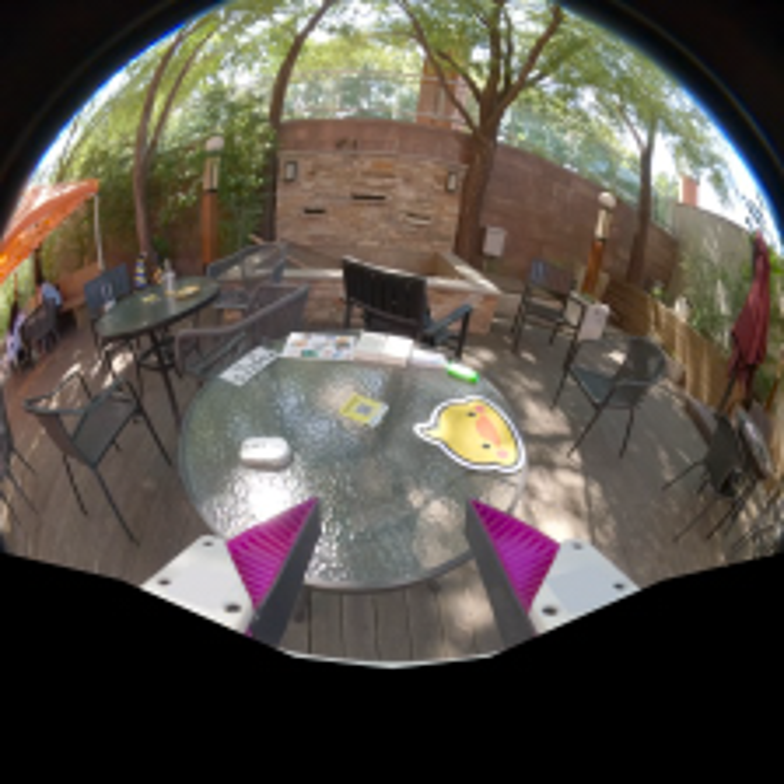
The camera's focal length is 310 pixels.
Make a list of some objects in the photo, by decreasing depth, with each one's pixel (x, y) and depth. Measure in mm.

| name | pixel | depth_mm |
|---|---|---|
| wooden lamp post | [607, 208] | 2753 |
| black metal chair | [547, 285] | 2615 |
| black metal chair | [642, 369] | 1495 |
| black metal chair | [390, 302] | 1368 |
| round glass table | [145, 313] | 1052 |
| black metal chair | [274, 309] | 1018 |
| open book | [386, 348] | 879 |
| green marker | [467, 372] | 847 |
| white printed paper | [250, 365] | 769 |
| yellow duck mat | [474, 432] | 665 |
| round glass table | [393, 502] | 498 |

